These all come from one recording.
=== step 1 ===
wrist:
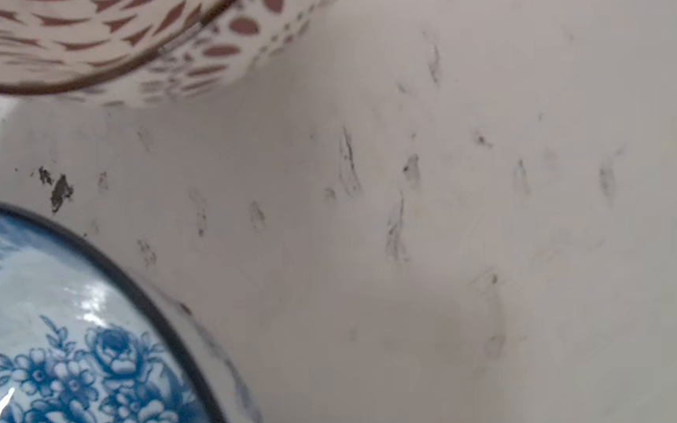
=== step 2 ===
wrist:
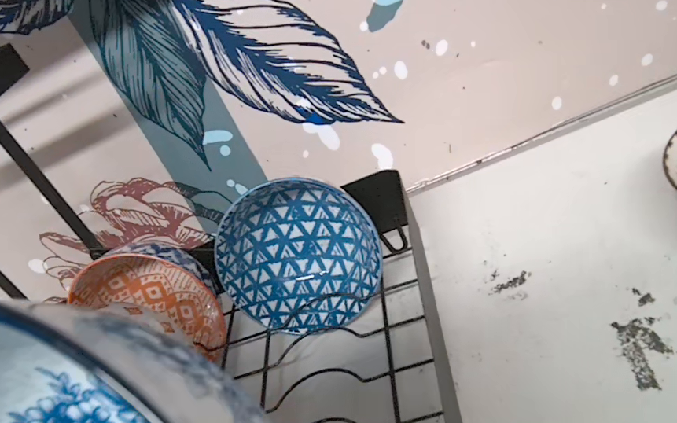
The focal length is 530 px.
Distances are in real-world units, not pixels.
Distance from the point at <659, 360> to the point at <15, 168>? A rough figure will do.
560 millimetres.
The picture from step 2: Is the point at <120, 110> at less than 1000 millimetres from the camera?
Yes.
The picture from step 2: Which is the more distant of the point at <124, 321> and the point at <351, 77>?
The point at <351, 77>.
